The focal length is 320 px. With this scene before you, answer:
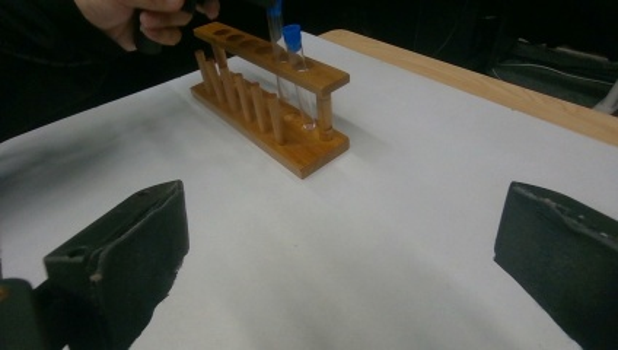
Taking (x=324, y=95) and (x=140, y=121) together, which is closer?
(x=324, y=95)

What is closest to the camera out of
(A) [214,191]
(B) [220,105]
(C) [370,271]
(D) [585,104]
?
(C) [370,271]

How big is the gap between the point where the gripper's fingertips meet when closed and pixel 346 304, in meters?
0.136

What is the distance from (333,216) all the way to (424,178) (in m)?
0.098

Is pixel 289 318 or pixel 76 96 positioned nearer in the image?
pixel 289 318

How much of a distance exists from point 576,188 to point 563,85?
164.9 cm

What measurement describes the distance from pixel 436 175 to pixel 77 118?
0.459 metres

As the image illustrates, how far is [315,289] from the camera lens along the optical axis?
228mm

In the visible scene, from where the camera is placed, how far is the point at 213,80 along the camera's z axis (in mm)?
386

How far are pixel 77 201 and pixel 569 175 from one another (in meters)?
0.469

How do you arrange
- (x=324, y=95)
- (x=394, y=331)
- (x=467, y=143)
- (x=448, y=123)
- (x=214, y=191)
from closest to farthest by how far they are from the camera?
(x=394, y=331)
(x=324, y=95)
(x=214, y=191)
(x=467, y=143)
(x=448, y=123)

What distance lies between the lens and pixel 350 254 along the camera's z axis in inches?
9.73

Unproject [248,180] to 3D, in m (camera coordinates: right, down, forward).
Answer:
(-0.060, 0.006, 0.317)

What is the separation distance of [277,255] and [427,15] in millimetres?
1454

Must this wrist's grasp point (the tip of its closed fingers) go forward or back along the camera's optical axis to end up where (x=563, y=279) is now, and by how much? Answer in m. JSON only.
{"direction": "back", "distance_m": 0.044}

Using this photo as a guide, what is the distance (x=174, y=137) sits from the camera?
379 millimetres

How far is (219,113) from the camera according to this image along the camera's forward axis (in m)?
0.396

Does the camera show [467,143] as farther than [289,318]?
Yes

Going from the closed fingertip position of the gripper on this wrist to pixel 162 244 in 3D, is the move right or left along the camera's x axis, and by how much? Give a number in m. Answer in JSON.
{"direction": "left", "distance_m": 0.043}

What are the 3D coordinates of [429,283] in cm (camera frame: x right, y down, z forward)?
(8.6, 7.8, 22.5)

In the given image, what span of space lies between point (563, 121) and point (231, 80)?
0.399 m

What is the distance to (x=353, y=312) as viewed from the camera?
0.214m

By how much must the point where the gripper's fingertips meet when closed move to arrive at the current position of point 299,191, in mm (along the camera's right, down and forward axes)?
(-17, 10, 187)

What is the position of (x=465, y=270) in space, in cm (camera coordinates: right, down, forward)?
(11.5, 7.0, 23.0)

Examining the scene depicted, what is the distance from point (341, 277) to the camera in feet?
0.763

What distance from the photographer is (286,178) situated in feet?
1.030

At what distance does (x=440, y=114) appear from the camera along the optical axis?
374 millimetres
